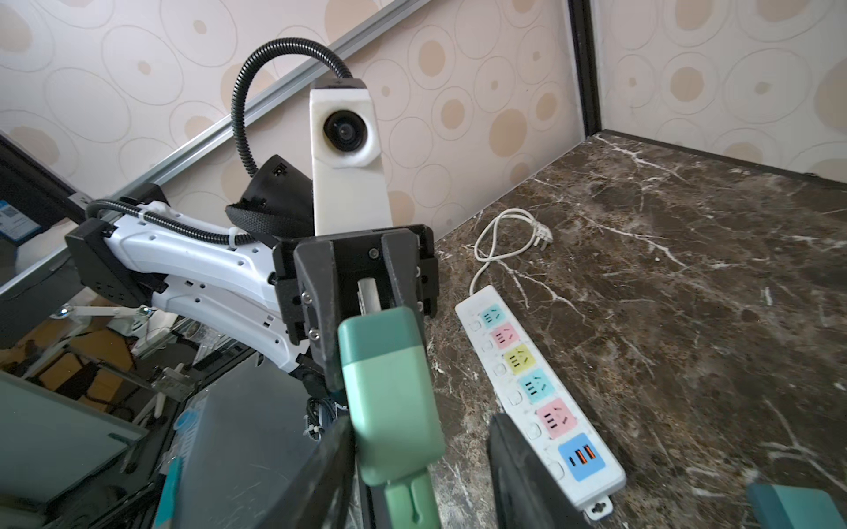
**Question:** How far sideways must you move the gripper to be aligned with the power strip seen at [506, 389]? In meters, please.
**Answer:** right: 0.111

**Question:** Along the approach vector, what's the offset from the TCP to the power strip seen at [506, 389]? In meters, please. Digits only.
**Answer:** 0.222

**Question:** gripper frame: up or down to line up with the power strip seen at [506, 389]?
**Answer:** down

